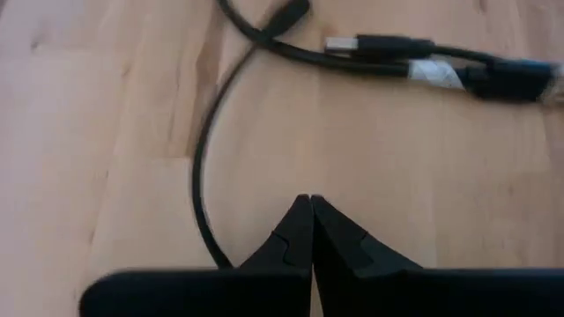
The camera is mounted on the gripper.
dist point [383, 30] to point [341, 263] (cm): 13.4
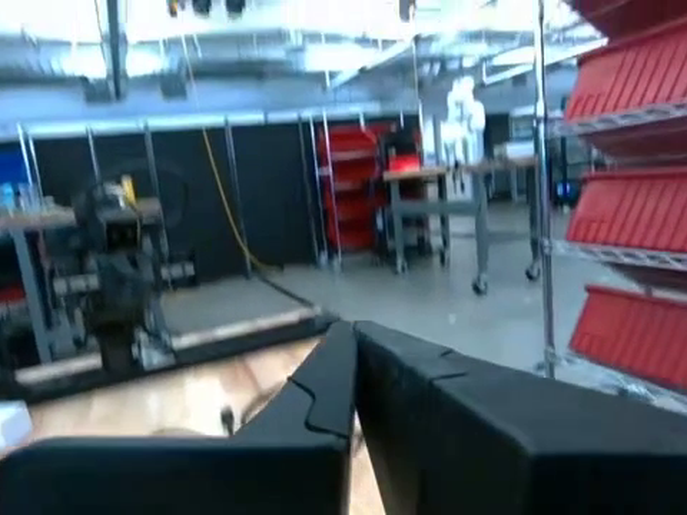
dist point [83, 199] to point [613, 261] (cm): 123.1
